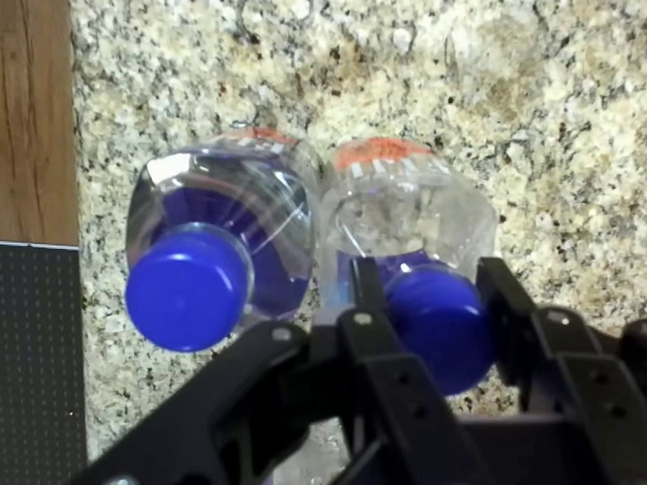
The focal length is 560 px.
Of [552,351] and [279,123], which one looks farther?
[279,123]

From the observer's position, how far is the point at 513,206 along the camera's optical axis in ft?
1.042

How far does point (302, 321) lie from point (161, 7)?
190mm

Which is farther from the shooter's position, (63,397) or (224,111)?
(63,397)

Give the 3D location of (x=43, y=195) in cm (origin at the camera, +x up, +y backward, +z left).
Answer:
(10.0, -118.0, 58.9)

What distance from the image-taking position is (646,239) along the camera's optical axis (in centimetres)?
32.2

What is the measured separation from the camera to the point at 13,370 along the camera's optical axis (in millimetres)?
1292

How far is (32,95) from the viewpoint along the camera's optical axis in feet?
3.689

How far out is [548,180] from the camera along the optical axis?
31.3 centimetres

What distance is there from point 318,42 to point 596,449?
0.259 meters

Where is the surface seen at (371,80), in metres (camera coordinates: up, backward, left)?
(0.087, -0.299, -0.026)

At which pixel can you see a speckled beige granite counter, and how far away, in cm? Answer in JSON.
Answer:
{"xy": [601, 82], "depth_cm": 29.9}

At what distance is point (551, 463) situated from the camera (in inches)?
3.37

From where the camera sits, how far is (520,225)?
0.320m

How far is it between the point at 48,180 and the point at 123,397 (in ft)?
3.155

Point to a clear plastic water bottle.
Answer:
(407, 204)

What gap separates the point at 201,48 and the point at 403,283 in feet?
0.678

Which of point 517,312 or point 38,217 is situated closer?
point 517,312

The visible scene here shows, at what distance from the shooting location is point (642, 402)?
9.1cm
